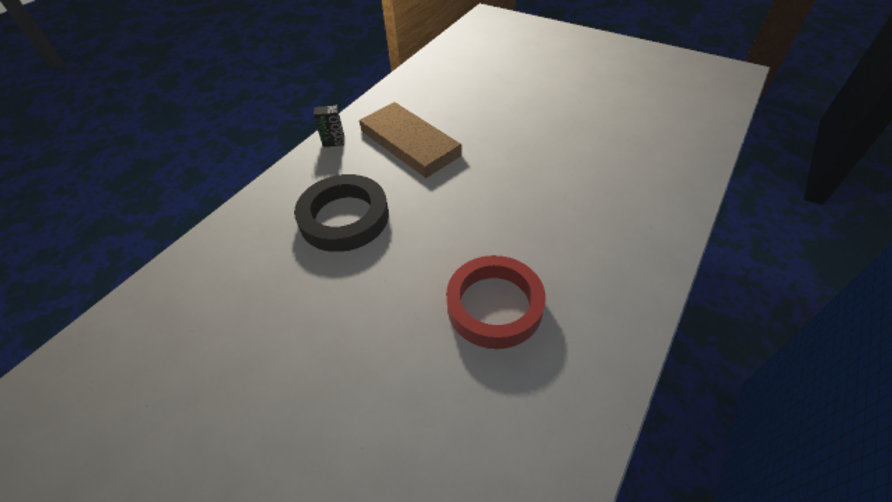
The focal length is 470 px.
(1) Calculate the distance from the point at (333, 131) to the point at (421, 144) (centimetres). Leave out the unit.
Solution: 13.3
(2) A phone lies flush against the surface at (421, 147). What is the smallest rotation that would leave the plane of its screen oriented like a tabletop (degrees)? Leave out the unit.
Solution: 0
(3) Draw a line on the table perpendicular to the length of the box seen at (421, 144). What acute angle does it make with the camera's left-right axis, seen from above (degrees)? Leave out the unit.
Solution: 40
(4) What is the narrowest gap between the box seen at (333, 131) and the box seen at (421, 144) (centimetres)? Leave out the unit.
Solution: 2.7
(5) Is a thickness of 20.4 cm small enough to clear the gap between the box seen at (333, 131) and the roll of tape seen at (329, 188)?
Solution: No.
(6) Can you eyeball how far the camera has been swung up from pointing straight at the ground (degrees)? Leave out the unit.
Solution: 40
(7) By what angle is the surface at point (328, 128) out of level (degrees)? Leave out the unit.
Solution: 90
